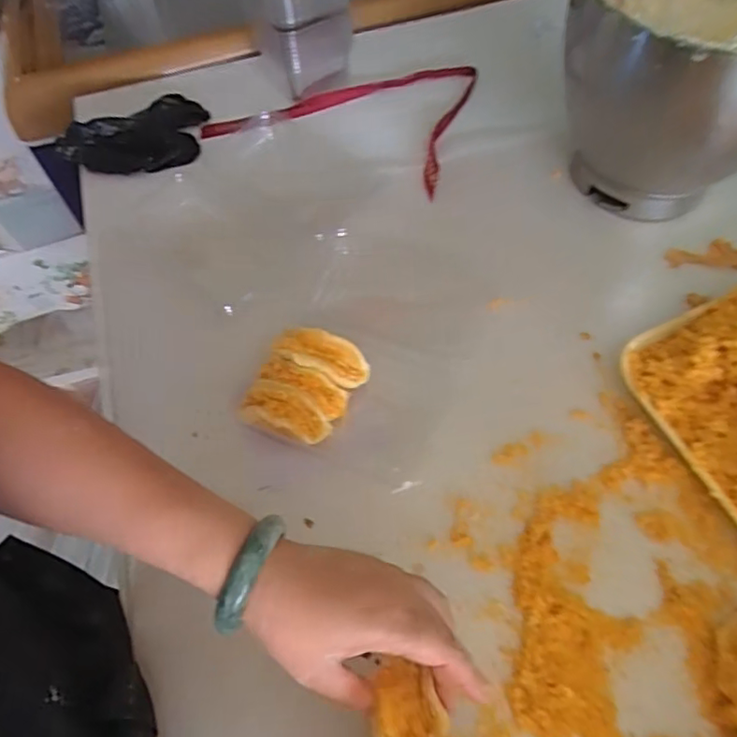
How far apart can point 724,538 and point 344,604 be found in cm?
31.4

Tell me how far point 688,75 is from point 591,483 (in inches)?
13.57

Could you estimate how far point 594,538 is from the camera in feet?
1.456

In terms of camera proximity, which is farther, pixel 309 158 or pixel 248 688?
pixel 309 158

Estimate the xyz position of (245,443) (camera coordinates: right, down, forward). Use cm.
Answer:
(-10.7, 6.6, 48.8)

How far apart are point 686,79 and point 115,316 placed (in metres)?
0.570

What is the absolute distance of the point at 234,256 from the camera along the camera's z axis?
0.576 metres

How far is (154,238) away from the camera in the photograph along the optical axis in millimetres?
601

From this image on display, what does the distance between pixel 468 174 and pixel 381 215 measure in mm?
156

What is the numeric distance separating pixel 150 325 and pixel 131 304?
28 mm

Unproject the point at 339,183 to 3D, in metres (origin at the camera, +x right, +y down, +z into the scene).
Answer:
(-0.032, -0.209, 0.635)

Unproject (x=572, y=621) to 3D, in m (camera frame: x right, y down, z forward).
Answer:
(0.148, 0.184, 0.407)

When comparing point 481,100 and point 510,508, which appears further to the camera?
point 481,100

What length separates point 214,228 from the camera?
59.0 cm

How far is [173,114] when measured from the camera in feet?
2.282

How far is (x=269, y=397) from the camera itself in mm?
469

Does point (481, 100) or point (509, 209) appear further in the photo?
point (481, 100)

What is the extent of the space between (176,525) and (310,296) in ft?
1.110

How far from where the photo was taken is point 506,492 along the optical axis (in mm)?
462

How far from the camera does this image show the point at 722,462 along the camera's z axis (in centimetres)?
44.9

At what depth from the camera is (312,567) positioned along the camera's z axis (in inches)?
12.91

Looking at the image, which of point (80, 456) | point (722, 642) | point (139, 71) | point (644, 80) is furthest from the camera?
point (139, 71)

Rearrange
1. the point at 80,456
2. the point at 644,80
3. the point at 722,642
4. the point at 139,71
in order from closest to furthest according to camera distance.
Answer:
the point at 80,456
the point at 722,642
the point at 644,80
the point at 139,71
